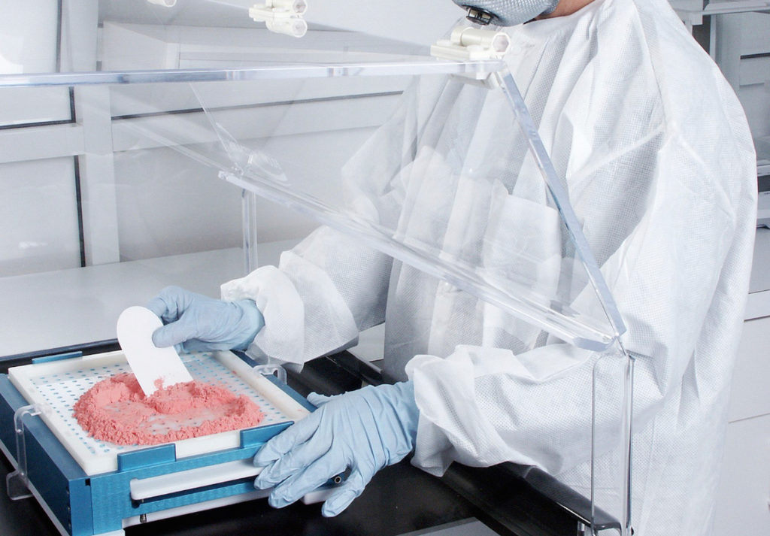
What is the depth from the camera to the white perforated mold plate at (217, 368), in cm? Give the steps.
Opposite edges: (8, 376), (307, 411)
Physical size across the view ~ 31.1 cm
Apparent size = sqrt((307 - 8)**2 + (411 - 376)**2) = 301 px
Focal length ~ 1890 px
Distance from the camera = focal length * physical size / apparent size = 1890 * 31.1 / 301 = 195.3 cm
